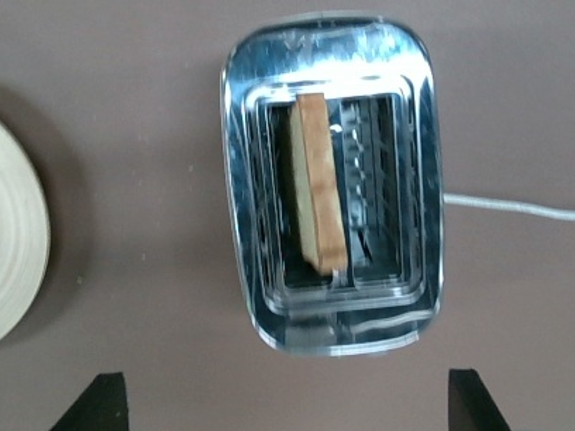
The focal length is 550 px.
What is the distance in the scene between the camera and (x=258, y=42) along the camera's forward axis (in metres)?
0.37

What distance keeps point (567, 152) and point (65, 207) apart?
535 mm

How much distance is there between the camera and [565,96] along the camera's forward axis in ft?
1.78

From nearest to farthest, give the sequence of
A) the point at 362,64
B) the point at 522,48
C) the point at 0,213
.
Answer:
the point at 362,64 < the point at 522,48 < the point at 0,213

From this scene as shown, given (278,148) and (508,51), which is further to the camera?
(508,51)

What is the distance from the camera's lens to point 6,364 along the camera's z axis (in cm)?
63.8

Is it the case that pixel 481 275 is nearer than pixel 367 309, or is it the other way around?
pixel 367 309

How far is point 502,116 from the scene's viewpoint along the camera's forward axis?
0.55m

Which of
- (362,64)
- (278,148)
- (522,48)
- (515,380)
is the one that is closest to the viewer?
(362,64)

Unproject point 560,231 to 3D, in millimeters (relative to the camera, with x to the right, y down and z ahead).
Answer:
(298, 18, 577)

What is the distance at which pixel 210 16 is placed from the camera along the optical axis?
1.758ft

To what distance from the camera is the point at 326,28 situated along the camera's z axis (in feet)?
1.20

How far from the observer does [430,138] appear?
15.00 inches

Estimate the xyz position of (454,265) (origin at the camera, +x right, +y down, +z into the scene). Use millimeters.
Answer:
(183, 55, 591)

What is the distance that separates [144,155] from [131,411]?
0.30m

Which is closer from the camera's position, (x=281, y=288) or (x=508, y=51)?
(x=281, y=288)

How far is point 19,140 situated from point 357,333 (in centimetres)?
40.3

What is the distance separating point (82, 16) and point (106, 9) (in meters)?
0.03

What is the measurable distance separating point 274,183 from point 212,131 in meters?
0.19

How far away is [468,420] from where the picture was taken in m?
0.13

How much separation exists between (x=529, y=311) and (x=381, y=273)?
274mm

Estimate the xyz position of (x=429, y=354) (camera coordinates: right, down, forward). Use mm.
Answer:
(161, 157, 618)

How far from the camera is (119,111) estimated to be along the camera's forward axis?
563mm
